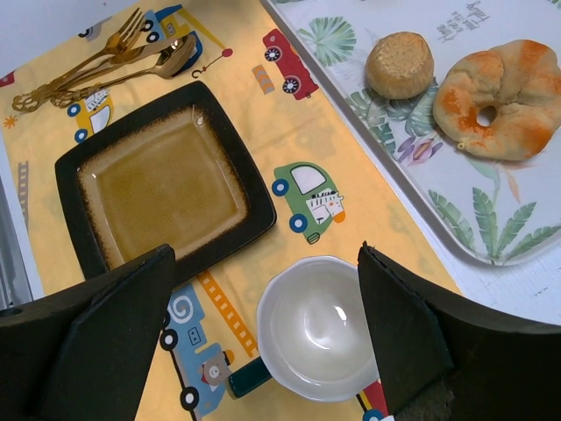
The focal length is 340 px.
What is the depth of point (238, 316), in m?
0.322
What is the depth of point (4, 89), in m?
0.453
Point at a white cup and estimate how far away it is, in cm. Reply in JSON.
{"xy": [320, 329], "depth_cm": 29.8}
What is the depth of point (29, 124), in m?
0.428
